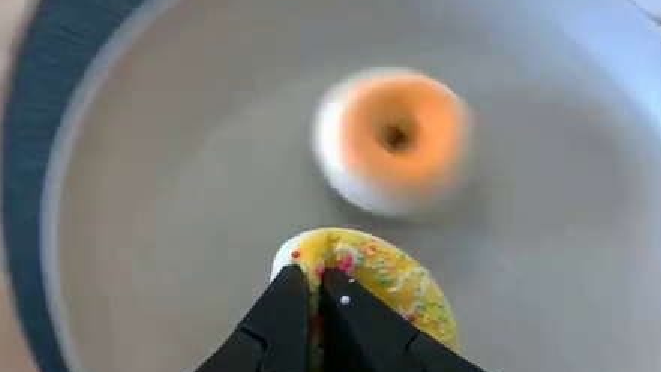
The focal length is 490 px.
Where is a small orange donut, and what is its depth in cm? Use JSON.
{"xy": [403, 116], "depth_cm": 15.1}
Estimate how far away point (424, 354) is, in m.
0.07
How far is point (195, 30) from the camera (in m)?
0.16
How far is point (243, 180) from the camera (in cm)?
16.2
